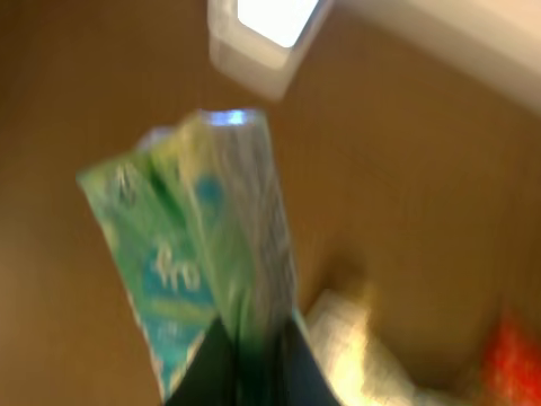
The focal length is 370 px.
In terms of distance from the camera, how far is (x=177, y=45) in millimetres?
390

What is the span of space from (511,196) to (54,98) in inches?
20.28

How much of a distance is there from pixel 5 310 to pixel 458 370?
480 mm

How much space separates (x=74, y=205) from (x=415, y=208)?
365mm

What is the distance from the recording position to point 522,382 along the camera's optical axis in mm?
398

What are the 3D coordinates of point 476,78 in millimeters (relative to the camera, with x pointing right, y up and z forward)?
(238, 144, 432)

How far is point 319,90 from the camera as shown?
407 millimetres

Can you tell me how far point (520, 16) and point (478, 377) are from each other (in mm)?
378

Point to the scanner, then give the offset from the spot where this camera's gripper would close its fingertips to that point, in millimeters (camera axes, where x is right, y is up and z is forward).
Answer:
(267, 35), offset (2, 201, 268)

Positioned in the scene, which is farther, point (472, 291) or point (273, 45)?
point (472, 291)

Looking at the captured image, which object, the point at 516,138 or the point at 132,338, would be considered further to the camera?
the point at 516,138

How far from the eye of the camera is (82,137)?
37.2 cm

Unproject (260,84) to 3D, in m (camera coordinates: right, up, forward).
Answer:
(-0.011, 0.130, 0.399)

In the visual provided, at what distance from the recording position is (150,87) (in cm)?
38.4

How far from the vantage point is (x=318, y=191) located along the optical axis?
0.40 m

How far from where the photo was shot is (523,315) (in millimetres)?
422

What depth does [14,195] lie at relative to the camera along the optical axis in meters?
0.36
